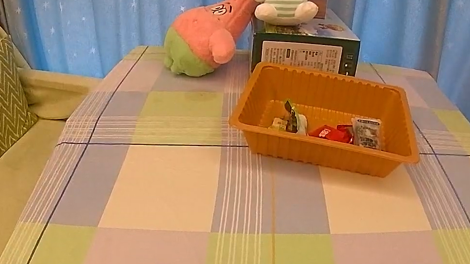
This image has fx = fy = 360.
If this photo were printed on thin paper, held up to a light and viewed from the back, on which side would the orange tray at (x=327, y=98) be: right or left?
left
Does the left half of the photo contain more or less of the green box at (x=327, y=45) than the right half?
less
